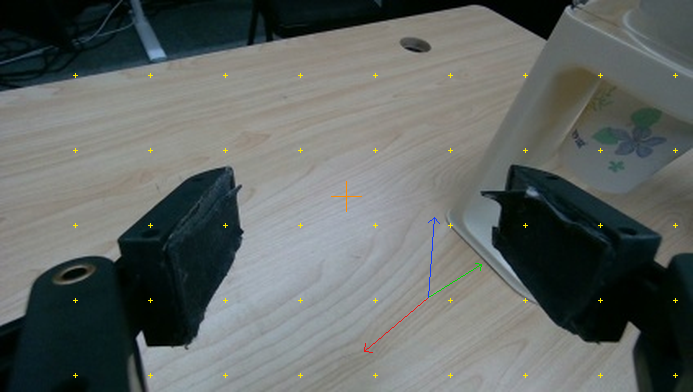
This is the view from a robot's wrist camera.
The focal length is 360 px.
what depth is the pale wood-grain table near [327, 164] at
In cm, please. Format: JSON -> {"estimate_cm": 35.5}
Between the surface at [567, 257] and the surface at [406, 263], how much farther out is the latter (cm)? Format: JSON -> {"estimate_cm": 21.3}
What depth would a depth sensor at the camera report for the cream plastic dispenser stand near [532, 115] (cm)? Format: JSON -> {"estimate_cm": 22.8}
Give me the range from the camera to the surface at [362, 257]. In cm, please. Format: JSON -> {"estimate_cm": 29.0}
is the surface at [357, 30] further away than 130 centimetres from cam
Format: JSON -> {"estimate": false}
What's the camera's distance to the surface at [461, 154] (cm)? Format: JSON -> {"estimate_cm": 39.0}
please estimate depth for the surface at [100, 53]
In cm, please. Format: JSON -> {"estimate_cm": 154.7}
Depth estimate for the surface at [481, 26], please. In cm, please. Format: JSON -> {"estimate_cm": 62.8}
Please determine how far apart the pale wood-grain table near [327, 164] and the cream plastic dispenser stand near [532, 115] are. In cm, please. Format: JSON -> {"estimate_cm": 18.9}
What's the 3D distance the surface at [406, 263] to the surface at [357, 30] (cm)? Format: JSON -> {"estimate_cm": 41.5}
